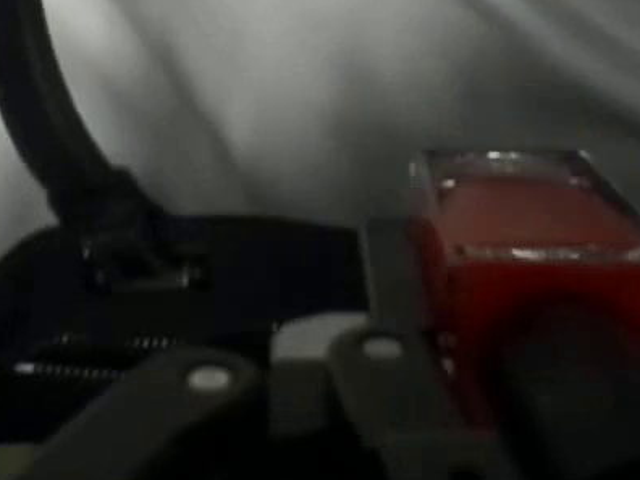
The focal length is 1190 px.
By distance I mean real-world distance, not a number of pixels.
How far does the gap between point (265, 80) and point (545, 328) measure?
6.84 inches

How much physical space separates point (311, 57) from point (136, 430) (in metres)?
0.194

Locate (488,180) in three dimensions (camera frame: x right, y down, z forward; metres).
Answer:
(0.024, -0.009, 0.172)

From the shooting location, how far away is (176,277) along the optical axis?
249mm

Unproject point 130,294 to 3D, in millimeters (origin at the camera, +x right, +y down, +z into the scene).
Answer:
(-41, 12, 257)

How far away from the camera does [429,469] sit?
0.101 metres

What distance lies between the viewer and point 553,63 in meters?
0.283

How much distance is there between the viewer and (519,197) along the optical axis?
164 mm

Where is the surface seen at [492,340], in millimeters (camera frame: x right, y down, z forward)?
(20, 12, 143)

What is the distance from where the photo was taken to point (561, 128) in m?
0.290

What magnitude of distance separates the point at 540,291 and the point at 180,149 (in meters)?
0.182

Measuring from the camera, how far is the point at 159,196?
1.046 feet

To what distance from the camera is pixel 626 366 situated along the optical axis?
13.1 centimetres

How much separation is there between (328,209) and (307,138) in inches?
0.81

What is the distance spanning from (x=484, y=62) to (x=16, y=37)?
11.8 cm

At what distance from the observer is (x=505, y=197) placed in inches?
6.48

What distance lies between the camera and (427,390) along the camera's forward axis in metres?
0.122
